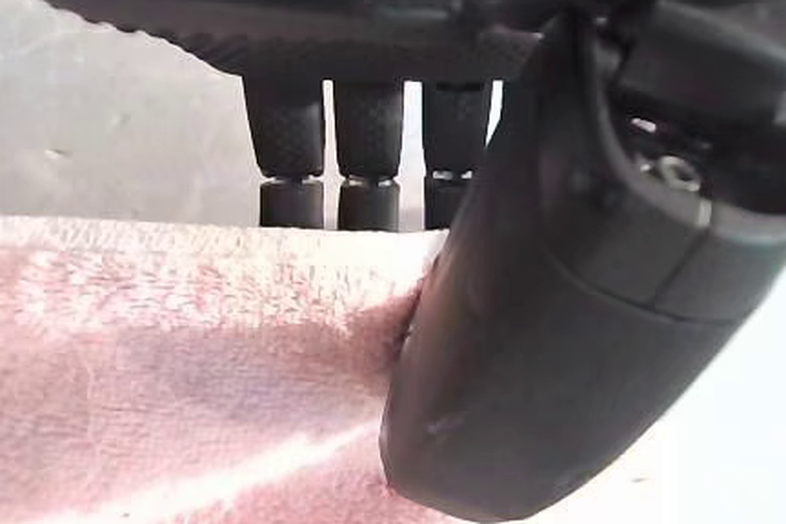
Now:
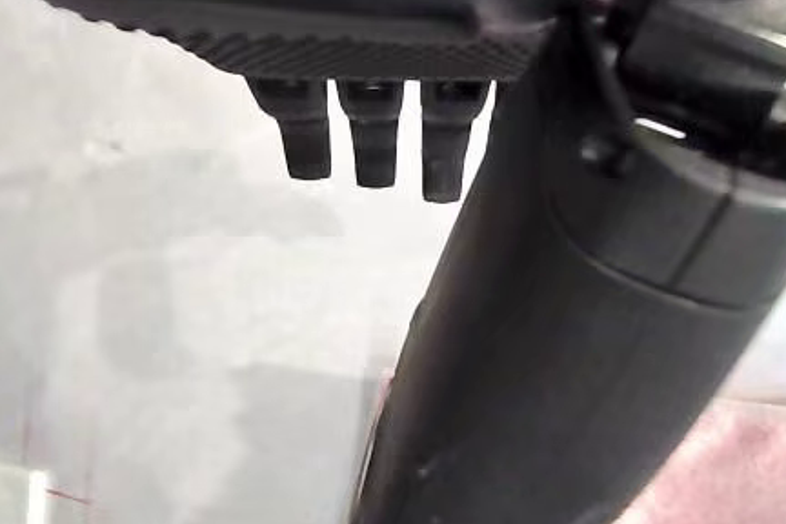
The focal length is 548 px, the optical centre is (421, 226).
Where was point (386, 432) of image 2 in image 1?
on the gripper
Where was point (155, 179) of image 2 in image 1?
moved
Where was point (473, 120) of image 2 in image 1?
moved
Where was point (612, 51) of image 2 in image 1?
on the gripper
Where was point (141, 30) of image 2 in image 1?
on the gripper
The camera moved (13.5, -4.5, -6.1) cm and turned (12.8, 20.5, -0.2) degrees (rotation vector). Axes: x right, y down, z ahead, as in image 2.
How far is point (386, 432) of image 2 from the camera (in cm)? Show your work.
In image 1: it moves with the camera, so can't triangulate
Depth ≈ 6.7 cm
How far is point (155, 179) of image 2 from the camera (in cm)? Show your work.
In image 1: it moved, so can't triangulate
Depth ≈ 4.3 cm
